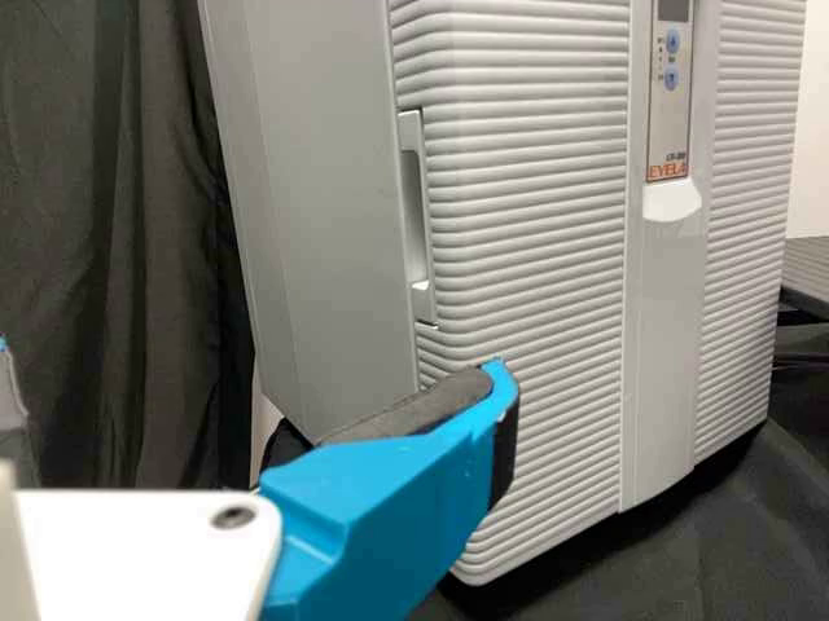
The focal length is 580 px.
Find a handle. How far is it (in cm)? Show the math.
Location: (409, 126)
Opposite edges: (408, 110), (423, 322)
Apparent size = √((423 − 408)² + (322 − 110)²) = 213 px
Actual size ≈ 10.1 cm
Depth = focal length × actual size / apparent size = 580 × 10.1 / 213 = 27.5 cm
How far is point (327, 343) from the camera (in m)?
0.406
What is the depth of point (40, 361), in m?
0.738
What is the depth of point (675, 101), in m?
0.321
